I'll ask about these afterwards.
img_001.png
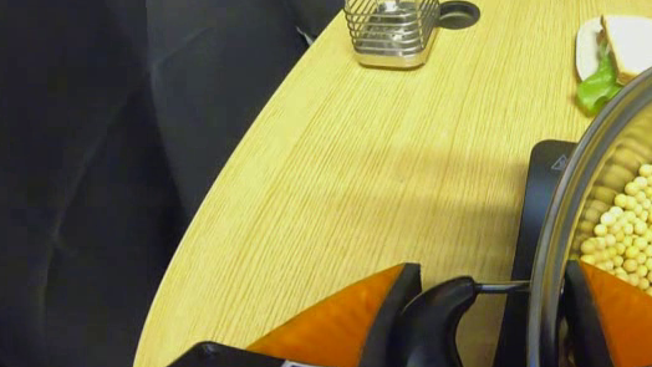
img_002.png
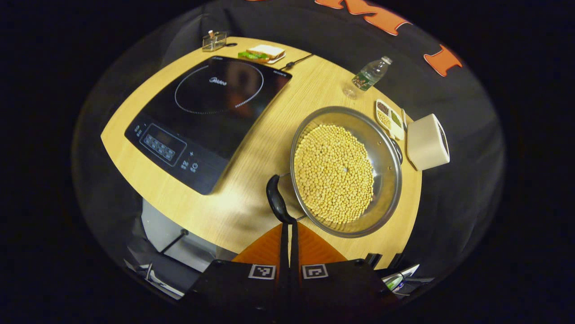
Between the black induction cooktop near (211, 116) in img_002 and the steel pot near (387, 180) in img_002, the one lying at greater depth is the steel pot.
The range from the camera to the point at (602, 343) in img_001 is 3.0 in.
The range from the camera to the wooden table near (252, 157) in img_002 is 9.6 in.
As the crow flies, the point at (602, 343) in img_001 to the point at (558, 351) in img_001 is 0.8 in.
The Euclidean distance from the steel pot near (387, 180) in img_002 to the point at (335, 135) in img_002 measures 6.7 in.
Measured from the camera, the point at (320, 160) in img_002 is 10.7 in away.
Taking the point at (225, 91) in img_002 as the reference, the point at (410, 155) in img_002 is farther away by 5.6 in.
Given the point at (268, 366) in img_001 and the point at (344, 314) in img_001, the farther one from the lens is the point at (344, 314) in img_001.
